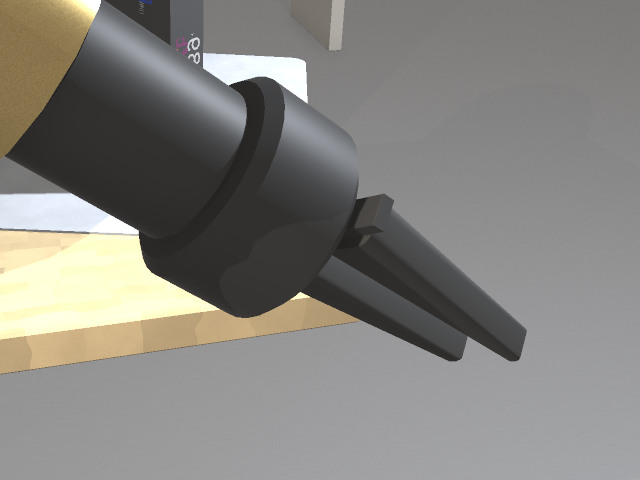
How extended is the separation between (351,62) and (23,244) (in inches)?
90.28

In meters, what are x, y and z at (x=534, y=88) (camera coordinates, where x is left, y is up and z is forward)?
(-0.607, 0.429, 2.773)

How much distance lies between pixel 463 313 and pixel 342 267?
56 mm

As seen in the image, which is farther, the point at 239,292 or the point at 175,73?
the point at 239,292

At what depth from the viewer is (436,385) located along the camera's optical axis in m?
1.537

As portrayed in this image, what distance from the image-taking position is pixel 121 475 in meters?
1.320

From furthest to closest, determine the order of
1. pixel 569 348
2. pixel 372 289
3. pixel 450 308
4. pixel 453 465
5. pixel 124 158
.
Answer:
pixel 569 348 > pixel 453 465 > pixel 372 289 > pixel 450 308 > pixel 124 158

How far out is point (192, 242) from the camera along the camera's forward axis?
13.05 inches

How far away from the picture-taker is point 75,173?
316 millimetres

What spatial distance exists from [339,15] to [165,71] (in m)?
2.654

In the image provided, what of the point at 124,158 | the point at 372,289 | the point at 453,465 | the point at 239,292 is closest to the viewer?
the point at 124,158

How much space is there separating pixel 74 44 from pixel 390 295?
0.630 ft

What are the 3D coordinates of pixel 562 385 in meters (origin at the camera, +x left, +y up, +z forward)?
(-0.386, -0.231, 1.558)

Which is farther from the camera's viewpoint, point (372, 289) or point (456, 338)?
point (456, 338)

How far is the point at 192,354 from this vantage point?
1.569 meters

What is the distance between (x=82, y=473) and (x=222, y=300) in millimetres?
1049

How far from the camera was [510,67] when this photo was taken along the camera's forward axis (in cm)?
292.2

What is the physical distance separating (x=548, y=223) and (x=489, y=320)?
5.562ft

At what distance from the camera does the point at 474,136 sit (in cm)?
243.6

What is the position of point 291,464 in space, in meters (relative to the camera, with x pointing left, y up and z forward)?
(0.040, -0.311, 1.359)

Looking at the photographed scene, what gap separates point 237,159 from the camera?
0.333 m

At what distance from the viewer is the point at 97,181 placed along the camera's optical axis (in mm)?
319

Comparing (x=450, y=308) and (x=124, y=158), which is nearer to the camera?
(x=124, y=158)
